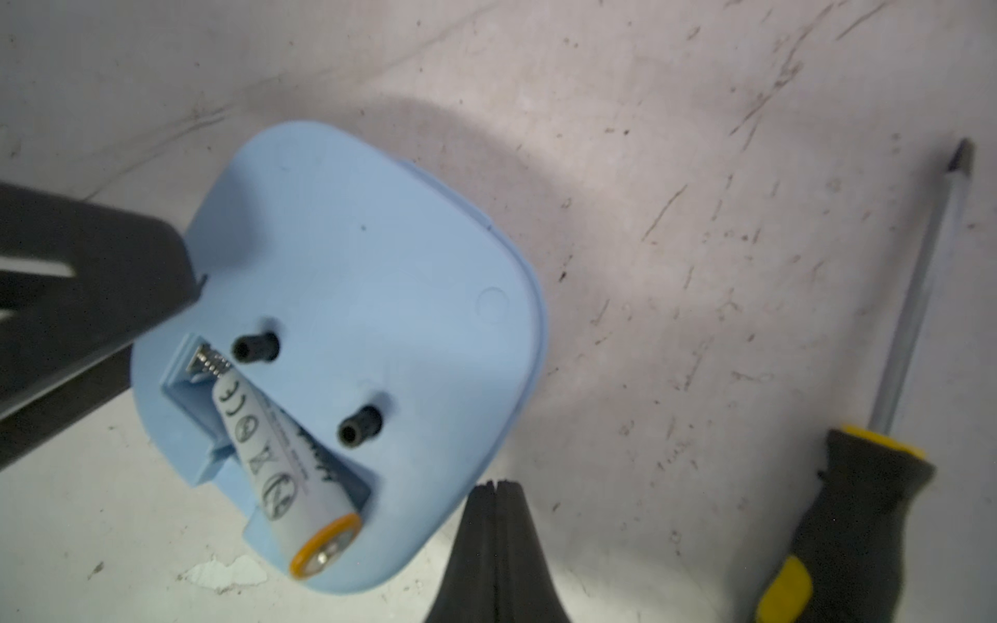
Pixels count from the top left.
Operator: What depth would a depth sensor at the camera report for the white battery?
Robot: Roughly 7.1 cm.
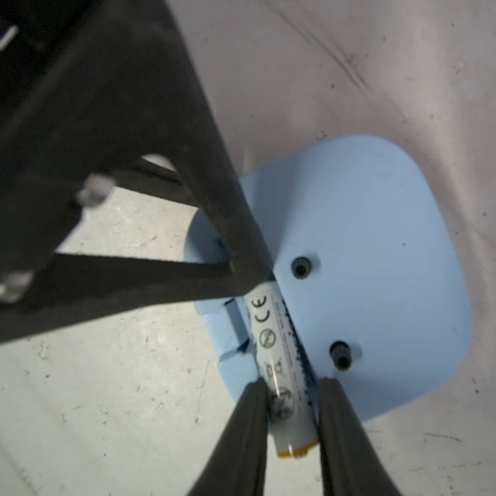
Operator: What depth would a depth sensor at the camera report for the battery?
Robot: Roughly 9.2 cm.
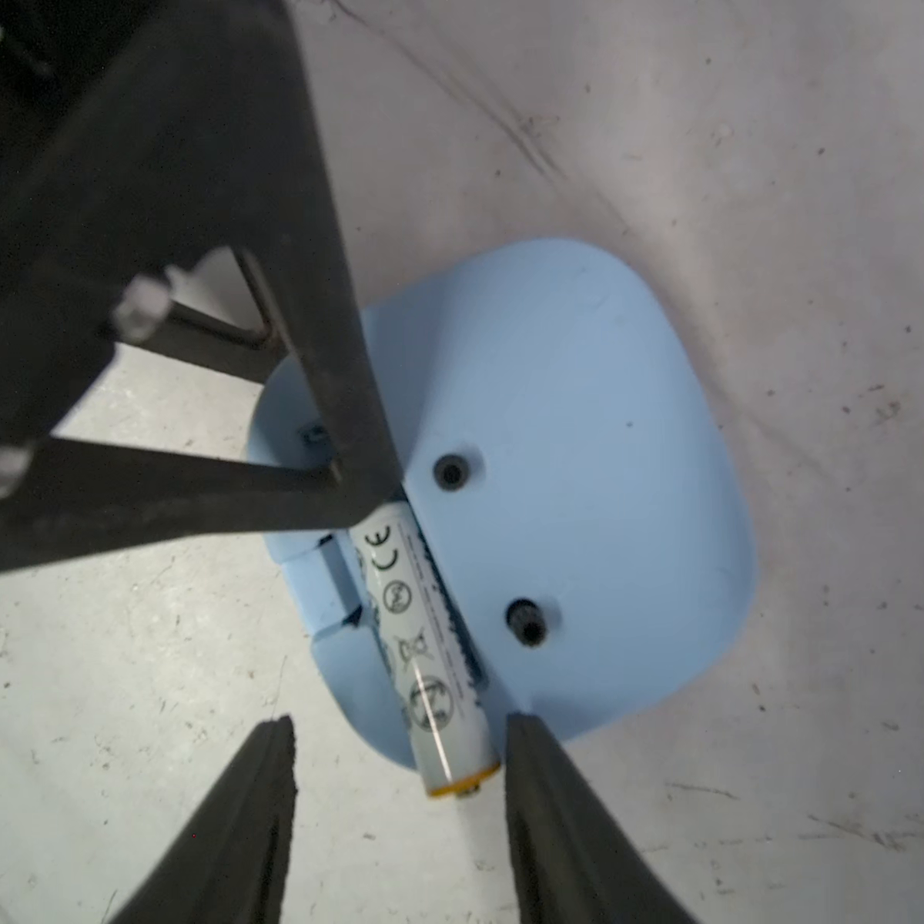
Operator: What depth would a depth sensor at the camera report for the battery?
Robot: Roughly 9.0 cm.
